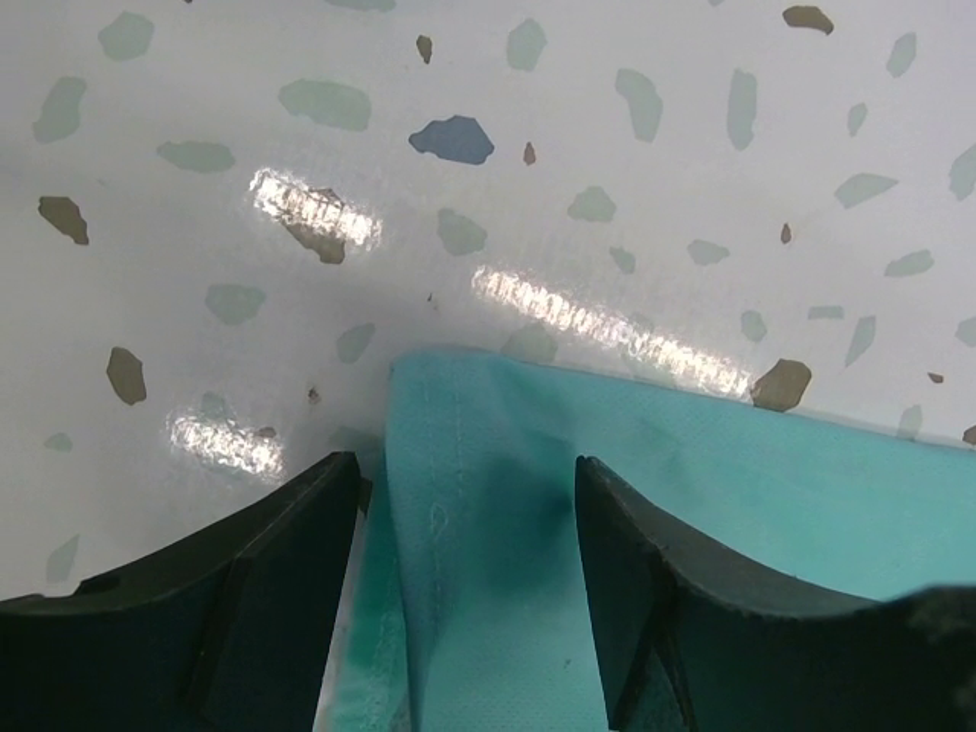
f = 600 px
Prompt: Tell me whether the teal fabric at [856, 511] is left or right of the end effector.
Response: Right.

